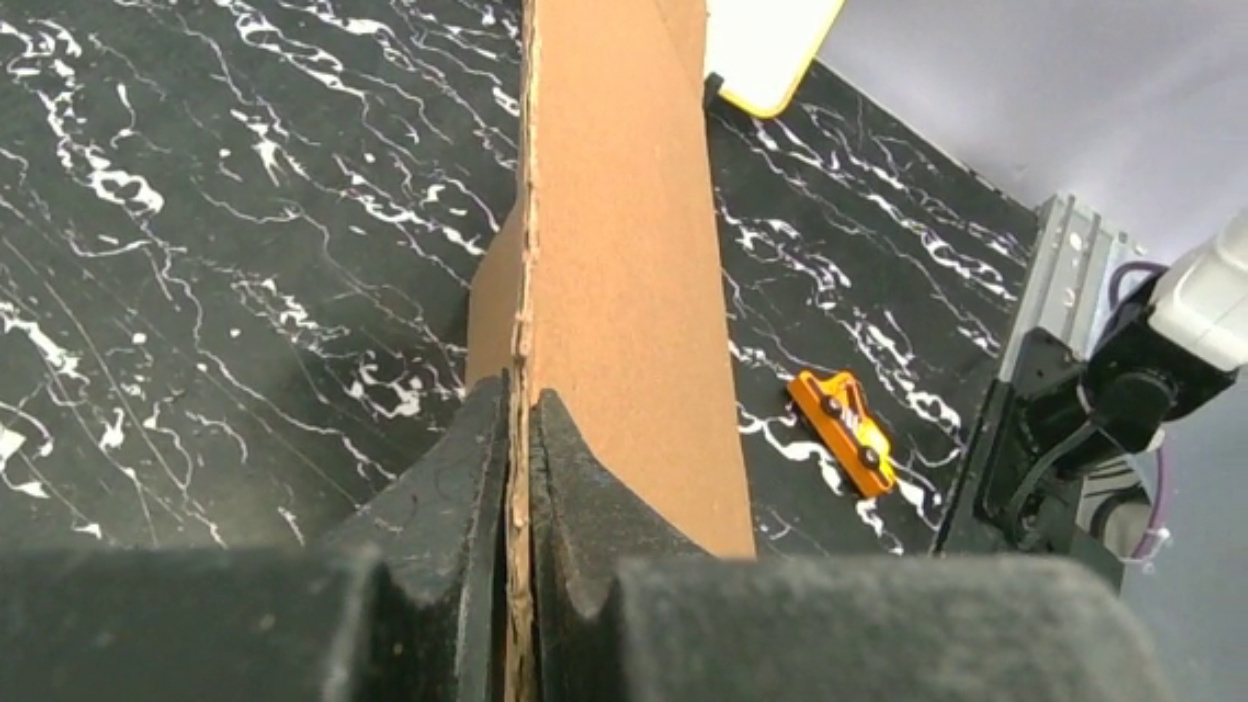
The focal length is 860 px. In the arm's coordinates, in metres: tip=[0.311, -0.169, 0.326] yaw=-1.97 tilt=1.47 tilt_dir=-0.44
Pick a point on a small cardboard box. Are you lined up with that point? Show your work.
Small cardboard box: pixel (597, 306)
Where the gripper would land, going straight down: (303, 695)
Error right in the image: about 0.024 m
Error up in the image: about 0.038 m
Image right, in the arm's axes = (cos(yaw), sin(yaw)) = (cos(-1.97), sin(-1.97)) = (-0.389, -0.921)
Image up, in the arm's axes = (-sin(yaw), cos(yaw)) = (0.921, -0.389)
Move = error right * image right + error up * image up = 0.024 * (-0.389, -0.921) + 0.038 * (0.921, -0.389) = (0.026, -0.037) m
Goal = tip + move = (0.311, -0.169) + (0.026, -0.037) = (0.337, -0.206) m
Length of the move = sqrt(0.026^2 + (-0.037)^2) = 0.045 m
Lined up (within 0.02 m)? 0.045 >= 0.02, so no
